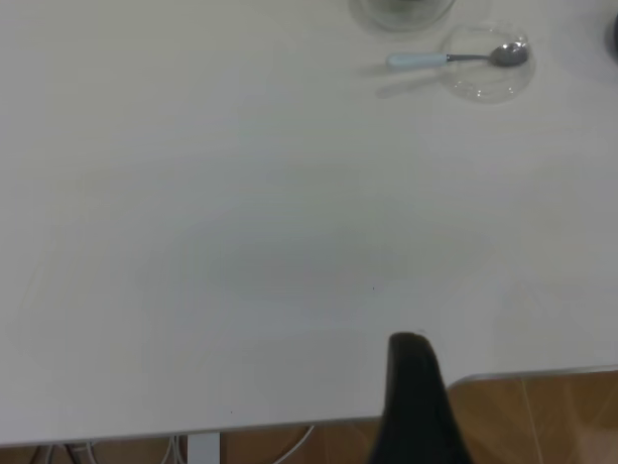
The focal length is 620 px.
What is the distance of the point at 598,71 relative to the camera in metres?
0.581

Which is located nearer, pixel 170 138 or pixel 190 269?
pixel 190 269

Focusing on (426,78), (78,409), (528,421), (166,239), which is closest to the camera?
(78,409)

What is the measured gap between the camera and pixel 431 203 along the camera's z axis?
0.524m

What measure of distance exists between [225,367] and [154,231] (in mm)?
131

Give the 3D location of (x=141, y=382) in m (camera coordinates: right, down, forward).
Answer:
(-0.125, 0.112, 0.462)

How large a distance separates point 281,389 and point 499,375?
0.163 metres

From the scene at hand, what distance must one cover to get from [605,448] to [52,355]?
1153mm

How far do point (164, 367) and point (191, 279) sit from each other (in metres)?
0.071

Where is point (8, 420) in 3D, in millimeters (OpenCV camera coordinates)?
(-218, 137, 452)

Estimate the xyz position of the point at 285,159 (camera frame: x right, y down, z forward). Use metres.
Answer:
(-0.020, -0.064, 0.543)

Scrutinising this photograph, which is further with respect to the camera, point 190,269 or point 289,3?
point 289,3

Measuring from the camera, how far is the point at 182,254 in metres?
0.505

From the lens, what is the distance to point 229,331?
0.478 metres

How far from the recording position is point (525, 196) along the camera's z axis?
1.726 ft

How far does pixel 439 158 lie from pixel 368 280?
0.433 feet

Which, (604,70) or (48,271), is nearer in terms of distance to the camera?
(48,271)

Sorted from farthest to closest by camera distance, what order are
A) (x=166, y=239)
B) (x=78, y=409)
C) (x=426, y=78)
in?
(x=426, y=78) → (x=166, y=239) → (x=78, y=409)

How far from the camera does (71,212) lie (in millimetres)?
522

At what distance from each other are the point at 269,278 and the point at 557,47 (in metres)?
0.356

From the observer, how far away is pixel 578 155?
1.779 feet

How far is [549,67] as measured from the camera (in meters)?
0.584

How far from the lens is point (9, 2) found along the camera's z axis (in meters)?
0.623
